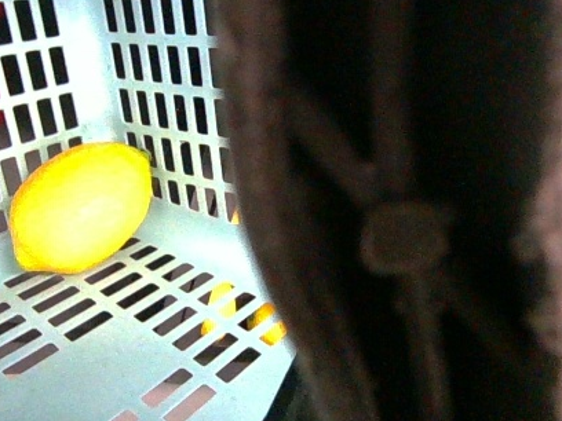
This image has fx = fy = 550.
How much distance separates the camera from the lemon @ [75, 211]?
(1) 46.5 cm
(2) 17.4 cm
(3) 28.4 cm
3
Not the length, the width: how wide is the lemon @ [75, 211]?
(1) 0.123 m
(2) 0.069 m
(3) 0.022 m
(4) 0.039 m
2
